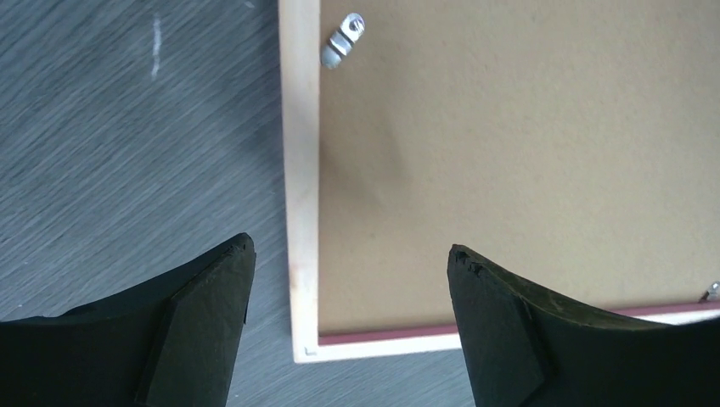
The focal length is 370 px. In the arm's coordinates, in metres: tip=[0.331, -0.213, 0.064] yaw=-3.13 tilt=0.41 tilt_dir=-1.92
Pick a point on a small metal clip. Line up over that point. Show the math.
Small metal clip: pixel (345, 36)
Going straight down, the gripper lands at: (338, 193)
Gap right in the picture ≈ 0.005 m
Gap up in the picture ≈ 0.077 m
Picture right, in the arm's axes = (cos(yaw), sin(yaw)) = (cos(-3.13), sin(-3.13)) = (-1.000, -0.012)
Picture up, in the arm's axes = (-sin(yaw), cos(yaw)) = (0.012, -1.000)
Move = gap right · picture right + gap up · picture up = 0.005 · (-1.000, -0.012) + 0.077 · (0.012, -1.000) = (-0.004, -0.077) m
Target = tip + move = (0.331, -0.213) + (-0.004, -0.077) = (0.327, -0.290) m
Distance to move = √((-0.004)² + (-0.077)²) = 0.077 m
Already lined up (within 0.02 m)? 0.077 ≥ 0.02, so no
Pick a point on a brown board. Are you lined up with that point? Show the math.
Brown board: pixel (520, 114)
Going straight down, the gripper lands at: (338, 193)
Gap right in the picture ≈ 0.096 m
Gap up in the picture ≈ 0.040 m
Picture right, in the arm's axes = (cos(yaw), sin(yaw)) = (cos(-3.13), sin(-3.13)) = (-1.000, -0.012)
Picture up, in the arm's axes = (-sin(yaw), cos(yaw)) = (0.012, -1.000)
Move = gap right · picture right + gap up · picture up = 0.096 · (-1.000, -0.012) + 0.040 · (0.012, -1.000) = (-0.096, -0.041) m
Target = tip + move = (0.331, -0.213) + (-0.096, -0.041) = (0.235, -0.254) m
Distance to move = √((-0.096)² + (-0.041)²) = 0.104 m
Lined up (within 0.02 m)? 0.104 ≥ 0.02, so no
